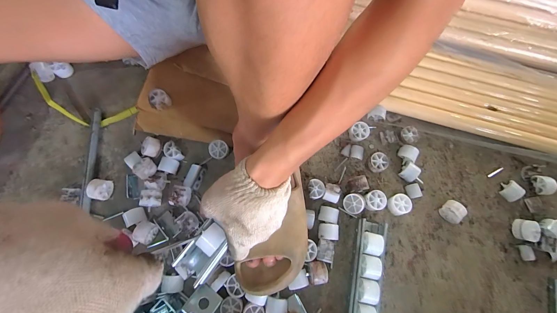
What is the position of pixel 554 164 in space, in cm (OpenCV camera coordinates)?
(52.4, 1.5, 48.7)

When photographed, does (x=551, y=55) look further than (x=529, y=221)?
Yes

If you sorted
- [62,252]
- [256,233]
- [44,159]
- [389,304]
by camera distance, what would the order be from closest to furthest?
[62,252]
[256,233]
[389,304]
[44,159]

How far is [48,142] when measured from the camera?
488 millimetres

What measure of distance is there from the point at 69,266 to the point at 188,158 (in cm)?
38.4

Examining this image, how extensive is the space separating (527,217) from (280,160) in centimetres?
50.1

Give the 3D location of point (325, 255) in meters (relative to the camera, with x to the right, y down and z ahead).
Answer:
(0.078, 0.163, 0.423)

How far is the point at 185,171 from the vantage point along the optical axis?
0.478m

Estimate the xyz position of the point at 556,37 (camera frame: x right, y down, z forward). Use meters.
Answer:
(0.557, -0.238, 0.515)

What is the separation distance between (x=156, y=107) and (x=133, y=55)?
11.9 centimetres

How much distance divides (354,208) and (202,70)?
38.9cm

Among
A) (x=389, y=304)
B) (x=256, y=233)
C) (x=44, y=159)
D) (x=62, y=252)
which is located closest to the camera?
(x=62, y=252)

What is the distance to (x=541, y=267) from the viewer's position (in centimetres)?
43.9

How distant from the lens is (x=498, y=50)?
523 millimetres

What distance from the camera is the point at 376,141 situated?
505mm

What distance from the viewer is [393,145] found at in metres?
0.505

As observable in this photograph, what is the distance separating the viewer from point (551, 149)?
487 mm

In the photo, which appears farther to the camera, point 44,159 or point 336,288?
point 44,159

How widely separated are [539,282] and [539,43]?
45.6 cm

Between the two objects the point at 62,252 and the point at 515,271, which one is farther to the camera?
the point at 515,271

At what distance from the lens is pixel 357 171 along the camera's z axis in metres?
0.491

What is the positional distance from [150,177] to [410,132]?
485 millimetres

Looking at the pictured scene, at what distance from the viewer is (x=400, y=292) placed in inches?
16.99
